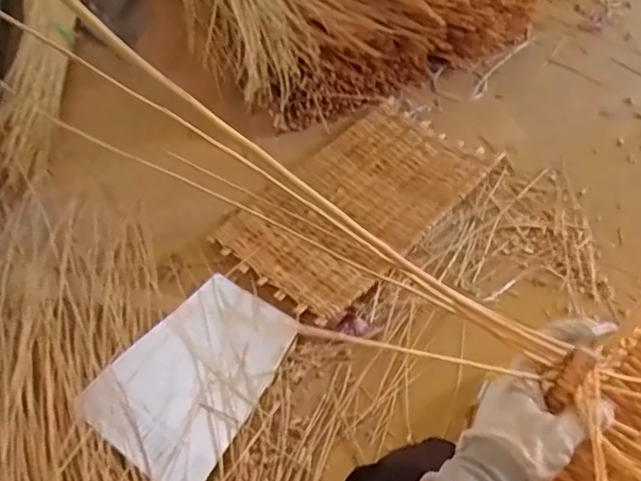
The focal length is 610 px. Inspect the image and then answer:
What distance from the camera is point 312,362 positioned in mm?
1033

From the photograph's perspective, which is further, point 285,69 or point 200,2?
point 200,2

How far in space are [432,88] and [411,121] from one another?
0.463 feet

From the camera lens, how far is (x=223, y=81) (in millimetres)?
1408

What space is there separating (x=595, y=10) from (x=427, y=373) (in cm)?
112.7

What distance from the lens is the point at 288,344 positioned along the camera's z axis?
41.40 inches

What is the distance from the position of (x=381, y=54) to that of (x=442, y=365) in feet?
2.42

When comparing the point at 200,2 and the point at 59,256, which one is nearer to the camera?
the point at 59,256

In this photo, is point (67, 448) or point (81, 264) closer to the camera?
point (67, 448)

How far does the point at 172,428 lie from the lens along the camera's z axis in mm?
959

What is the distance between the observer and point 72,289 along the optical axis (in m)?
1.14

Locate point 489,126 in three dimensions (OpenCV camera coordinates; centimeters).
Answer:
(37.8, -25.4, 135.5)

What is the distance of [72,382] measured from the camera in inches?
40.10

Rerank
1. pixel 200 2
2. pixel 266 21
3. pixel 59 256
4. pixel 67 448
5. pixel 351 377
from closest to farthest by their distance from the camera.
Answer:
pixel 67 448 → pixel 351 377 → pixel 59 256 → pixel 266 21 → pixel 200 2

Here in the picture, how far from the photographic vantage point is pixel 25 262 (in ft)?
3.74

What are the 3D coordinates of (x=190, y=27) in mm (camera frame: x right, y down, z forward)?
(-316, -520, 1490)

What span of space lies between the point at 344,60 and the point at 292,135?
208 mm

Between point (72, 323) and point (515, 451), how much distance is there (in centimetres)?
87.3

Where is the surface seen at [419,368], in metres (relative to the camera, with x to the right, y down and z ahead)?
(0.166, 0.213, 1.022)

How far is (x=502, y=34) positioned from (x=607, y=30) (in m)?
0.28

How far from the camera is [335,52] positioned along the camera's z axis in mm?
1333

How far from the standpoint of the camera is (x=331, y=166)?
4.246 feet

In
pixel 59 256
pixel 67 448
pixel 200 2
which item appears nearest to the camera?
pixel 67 448
